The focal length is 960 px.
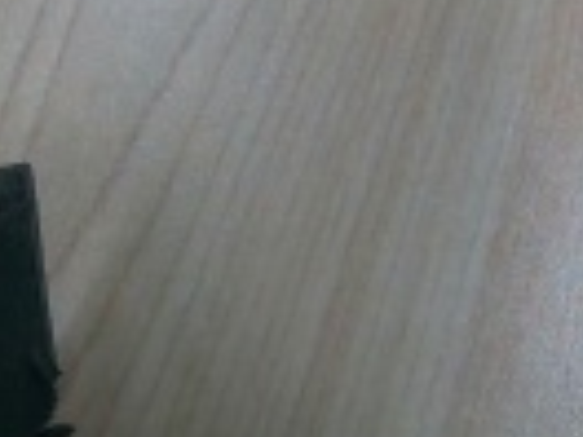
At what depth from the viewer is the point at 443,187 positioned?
0.342 ft

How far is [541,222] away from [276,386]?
3.3 cm

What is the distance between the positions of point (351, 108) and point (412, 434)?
0.037 m

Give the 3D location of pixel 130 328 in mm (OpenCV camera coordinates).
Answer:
(-16, 11, 104)

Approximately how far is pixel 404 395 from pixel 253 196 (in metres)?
0.027

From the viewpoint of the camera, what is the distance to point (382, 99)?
0.356ft

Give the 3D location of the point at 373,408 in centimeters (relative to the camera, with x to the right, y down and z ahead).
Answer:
(0.9, 1.9, 9.8)

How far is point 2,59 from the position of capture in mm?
116

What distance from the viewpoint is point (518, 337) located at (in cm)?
9.8

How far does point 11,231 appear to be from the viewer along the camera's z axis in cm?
7.9

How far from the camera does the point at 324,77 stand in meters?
0.110

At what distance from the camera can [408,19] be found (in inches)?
4.38

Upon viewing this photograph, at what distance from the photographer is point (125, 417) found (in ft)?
0.331

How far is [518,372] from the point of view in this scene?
9.7 centimetres

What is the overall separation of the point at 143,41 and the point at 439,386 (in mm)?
52

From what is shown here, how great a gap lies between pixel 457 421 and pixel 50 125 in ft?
0.183

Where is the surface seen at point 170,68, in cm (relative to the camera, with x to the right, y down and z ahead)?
(-1.4, -1.7, 11.3)

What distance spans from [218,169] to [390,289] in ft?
0.077
